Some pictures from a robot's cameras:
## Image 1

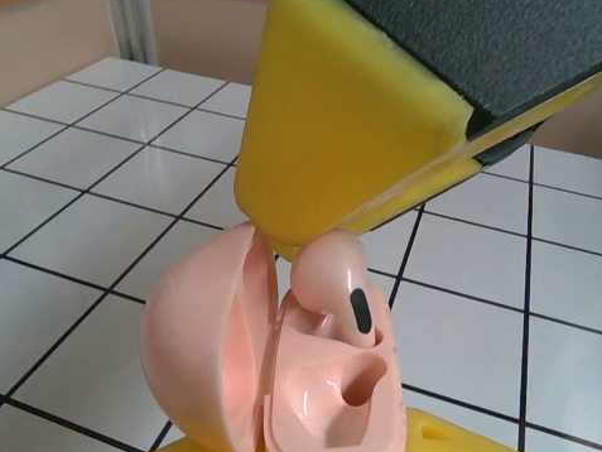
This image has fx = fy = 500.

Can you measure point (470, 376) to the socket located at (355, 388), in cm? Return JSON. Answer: {"answer_cm": 27.5}
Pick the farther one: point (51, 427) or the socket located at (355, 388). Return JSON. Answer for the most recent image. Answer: {"answer": "point (51, 427)"}
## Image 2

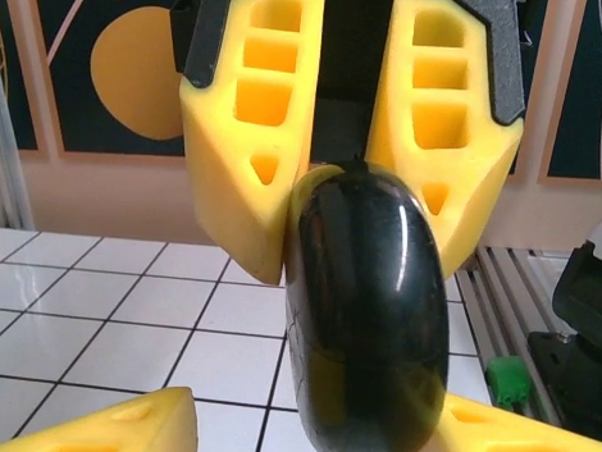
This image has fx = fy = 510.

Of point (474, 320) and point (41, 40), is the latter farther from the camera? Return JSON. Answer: {"answer": true}
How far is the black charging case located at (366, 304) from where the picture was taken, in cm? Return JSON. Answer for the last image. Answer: {"answer_cm": 6.3}
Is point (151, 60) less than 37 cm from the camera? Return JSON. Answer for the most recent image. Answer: {"answer": false}
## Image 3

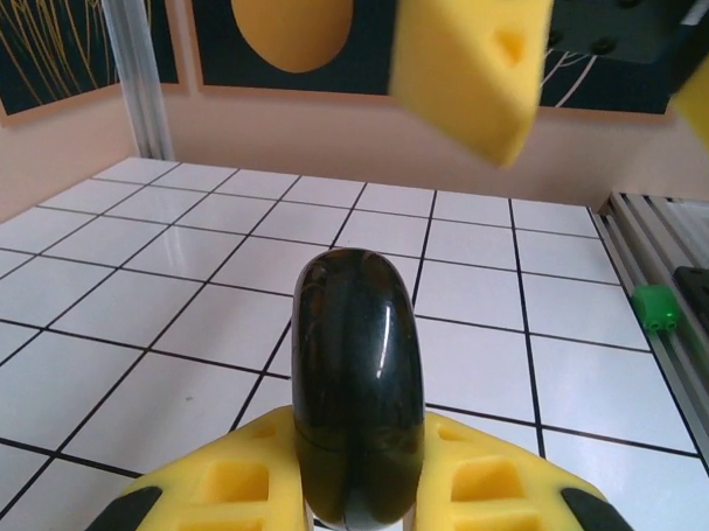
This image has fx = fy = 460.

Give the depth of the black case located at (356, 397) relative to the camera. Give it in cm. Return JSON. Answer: {"answer_cm": 6.3}
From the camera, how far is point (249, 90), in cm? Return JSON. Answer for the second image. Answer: {"answer_cm": 9.8}
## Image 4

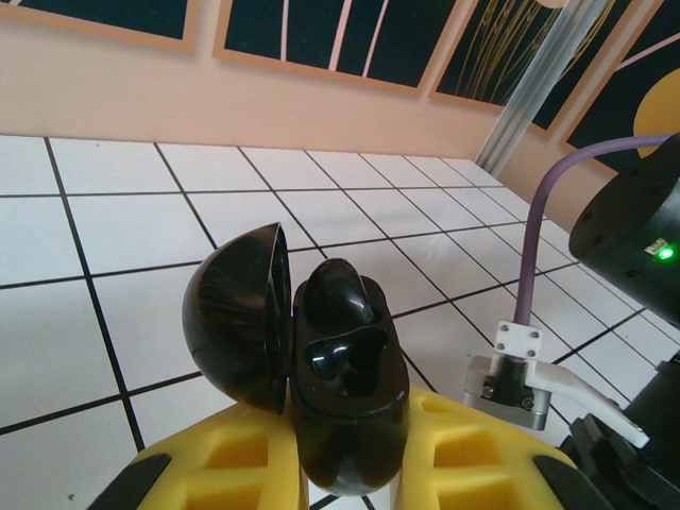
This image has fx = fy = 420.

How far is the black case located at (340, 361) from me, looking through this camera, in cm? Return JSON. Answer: {"answer_cm": 7.7}
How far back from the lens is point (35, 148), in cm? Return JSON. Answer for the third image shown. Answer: {"answer_cm": 57.9}
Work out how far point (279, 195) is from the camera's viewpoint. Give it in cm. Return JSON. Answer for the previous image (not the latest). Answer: {"answer_cm": 62.9}
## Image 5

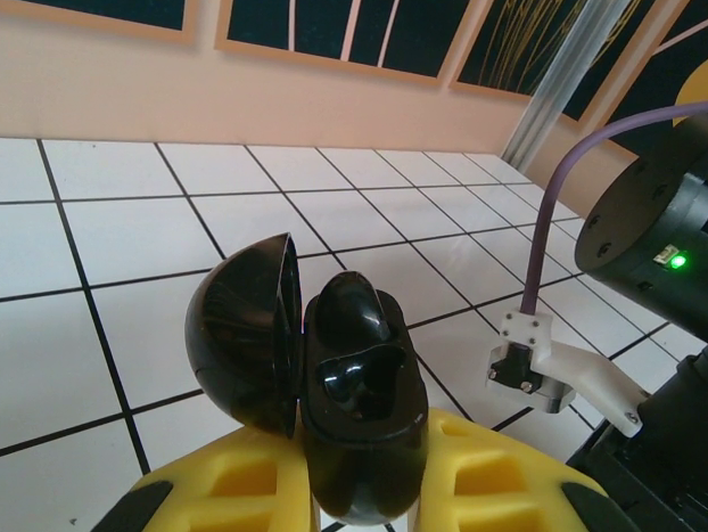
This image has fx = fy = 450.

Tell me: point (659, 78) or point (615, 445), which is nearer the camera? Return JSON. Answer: {"answer": "point (615, 445)"}
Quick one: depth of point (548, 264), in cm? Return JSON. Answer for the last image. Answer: {"answer_cm": 54.7}
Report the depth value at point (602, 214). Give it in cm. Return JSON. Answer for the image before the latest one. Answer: {"answer_cm": 19.3}
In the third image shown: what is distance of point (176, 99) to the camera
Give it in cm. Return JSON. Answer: {"answer_cm": 74.9}
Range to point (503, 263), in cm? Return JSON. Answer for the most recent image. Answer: {"answer_cm": 50.8}
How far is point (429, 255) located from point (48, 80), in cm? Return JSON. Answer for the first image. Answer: {"answer_cm": 54.1}
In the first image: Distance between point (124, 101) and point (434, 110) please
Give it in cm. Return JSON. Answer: {"answer_cm": 63.2}
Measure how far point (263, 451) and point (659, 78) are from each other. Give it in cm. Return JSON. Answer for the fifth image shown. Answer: {"answer_cm": 82.8}
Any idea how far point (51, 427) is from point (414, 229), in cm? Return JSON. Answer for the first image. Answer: {"answer_cm": 31.8}
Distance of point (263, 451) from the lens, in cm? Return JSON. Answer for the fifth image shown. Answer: {"answer_cm": 6.8}
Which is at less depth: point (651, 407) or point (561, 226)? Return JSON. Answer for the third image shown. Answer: {"answer": "point (651, 407)"}
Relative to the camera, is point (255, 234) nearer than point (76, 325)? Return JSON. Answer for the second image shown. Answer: {"answer": true}
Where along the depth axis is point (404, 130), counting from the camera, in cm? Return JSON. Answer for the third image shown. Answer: {"answer_cm": 69.0}
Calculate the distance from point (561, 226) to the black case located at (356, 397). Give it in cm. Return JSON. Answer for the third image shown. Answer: {"answer_cm": 56.9}
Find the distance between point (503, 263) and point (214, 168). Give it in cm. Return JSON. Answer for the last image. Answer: {"answer_cm": 33.0}
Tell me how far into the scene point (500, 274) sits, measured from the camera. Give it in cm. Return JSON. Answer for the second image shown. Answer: {"answer_cm": 67.1}
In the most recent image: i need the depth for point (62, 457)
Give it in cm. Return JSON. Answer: {"answer_cm": 21.0}
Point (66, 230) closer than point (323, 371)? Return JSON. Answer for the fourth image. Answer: {"answer": false}
